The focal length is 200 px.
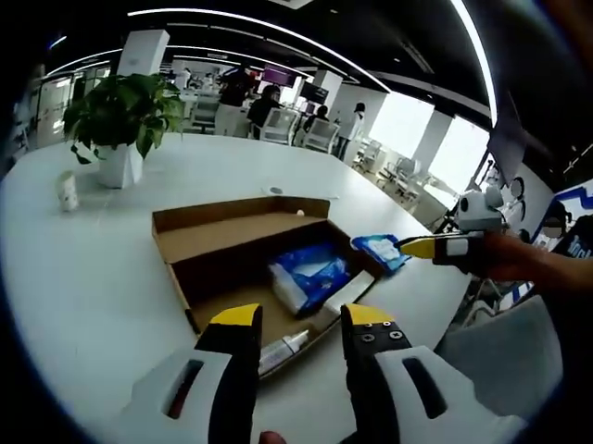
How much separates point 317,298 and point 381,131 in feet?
19.549

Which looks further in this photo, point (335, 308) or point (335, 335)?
point (335, 335)

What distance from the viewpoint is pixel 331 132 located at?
10.446ft

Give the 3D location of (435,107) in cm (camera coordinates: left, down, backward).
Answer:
(-349.6, -301.2, -368.6)

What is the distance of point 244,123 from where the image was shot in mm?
2619

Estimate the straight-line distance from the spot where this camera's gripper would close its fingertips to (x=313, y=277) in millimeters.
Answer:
171

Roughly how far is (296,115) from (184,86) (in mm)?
3647

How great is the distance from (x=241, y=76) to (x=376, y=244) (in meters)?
2.737

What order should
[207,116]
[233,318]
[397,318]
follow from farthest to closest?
[207,116] > [397,318] > [233,318]

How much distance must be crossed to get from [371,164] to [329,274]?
15.952ft

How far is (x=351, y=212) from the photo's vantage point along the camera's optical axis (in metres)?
0.664

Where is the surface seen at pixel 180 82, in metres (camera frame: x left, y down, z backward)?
(3.183, -3.569, -3.345)

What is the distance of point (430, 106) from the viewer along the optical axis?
3.778m

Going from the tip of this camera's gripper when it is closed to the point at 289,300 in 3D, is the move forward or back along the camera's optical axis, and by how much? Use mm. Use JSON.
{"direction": "forward", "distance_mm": 156}

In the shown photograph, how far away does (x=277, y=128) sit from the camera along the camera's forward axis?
2579mm

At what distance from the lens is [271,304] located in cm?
28.4

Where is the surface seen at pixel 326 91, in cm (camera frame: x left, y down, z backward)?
(-48.9, -275.5, -348.5)

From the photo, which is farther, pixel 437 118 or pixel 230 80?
pixel 437 118

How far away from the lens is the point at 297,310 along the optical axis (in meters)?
0.270

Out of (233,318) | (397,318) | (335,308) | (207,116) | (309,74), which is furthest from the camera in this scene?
(309,74)

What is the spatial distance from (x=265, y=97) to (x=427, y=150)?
13.508ft

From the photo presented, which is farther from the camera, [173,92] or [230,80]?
[230,80]

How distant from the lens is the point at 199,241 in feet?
0.828

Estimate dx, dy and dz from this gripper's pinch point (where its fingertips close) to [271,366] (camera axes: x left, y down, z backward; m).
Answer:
(0.036, 0.121, -0.057)

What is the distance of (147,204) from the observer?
1.140 feet

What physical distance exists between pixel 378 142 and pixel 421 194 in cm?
308.8

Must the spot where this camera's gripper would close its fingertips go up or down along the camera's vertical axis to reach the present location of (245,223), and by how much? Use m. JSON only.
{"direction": "up", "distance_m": 0.046}
